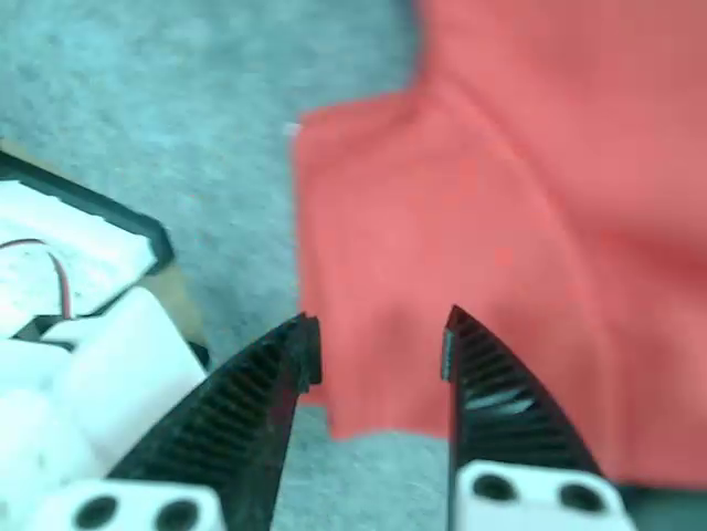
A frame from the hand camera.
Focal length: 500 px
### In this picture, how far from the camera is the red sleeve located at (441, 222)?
about 15.1 cm

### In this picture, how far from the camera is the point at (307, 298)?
about 16.9 cm

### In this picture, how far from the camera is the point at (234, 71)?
about 13.9 cm

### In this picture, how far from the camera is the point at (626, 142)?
about 13.4 cm

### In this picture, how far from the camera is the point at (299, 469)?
about 21.7 cm

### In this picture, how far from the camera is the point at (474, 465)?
about 8.0 cm

